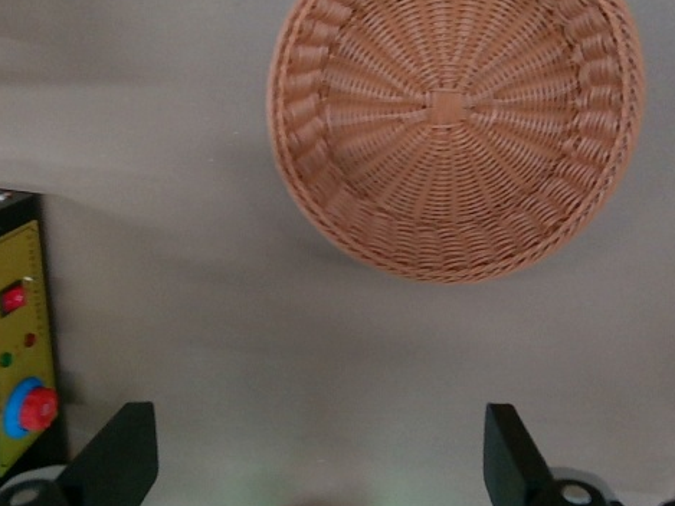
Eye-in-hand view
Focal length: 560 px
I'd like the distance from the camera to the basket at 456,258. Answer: 49.4 cm
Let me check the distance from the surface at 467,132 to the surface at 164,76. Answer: 27.5 cm
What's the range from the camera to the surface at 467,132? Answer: 48.0 cm
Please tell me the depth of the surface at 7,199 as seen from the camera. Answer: 52.9 cm
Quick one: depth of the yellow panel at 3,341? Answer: 52.5 cm
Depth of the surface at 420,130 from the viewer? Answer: 48.3 cm
